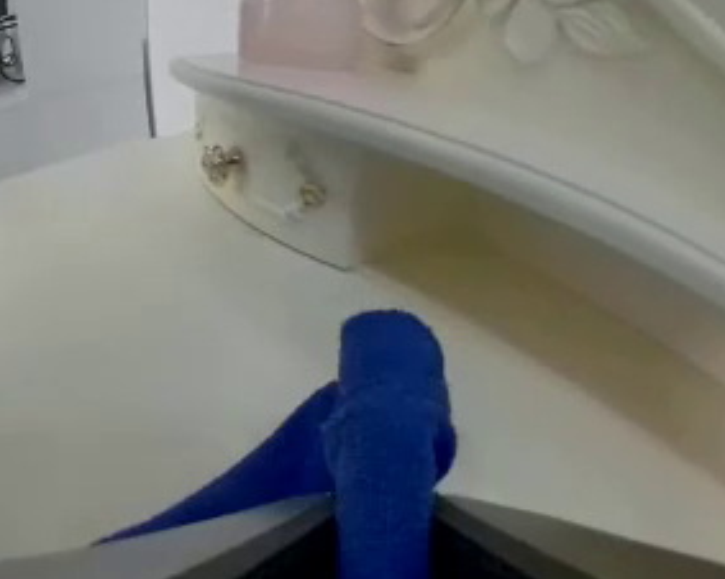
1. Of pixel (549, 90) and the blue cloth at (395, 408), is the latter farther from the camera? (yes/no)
no
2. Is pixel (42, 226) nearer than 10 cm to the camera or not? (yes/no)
no
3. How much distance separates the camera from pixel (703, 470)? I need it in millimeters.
128
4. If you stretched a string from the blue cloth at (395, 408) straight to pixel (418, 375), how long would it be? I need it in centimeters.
1.3
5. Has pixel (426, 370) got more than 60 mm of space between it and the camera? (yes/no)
yes
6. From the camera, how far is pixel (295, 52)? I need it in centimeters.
21.0
